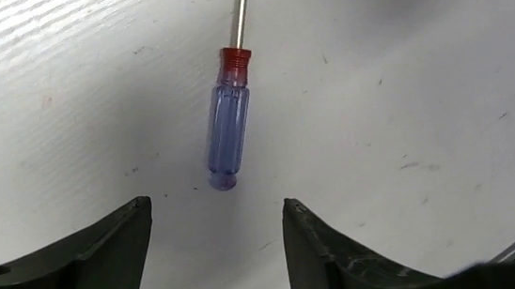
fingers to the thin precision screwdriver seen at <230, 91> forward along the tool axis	63 mm.
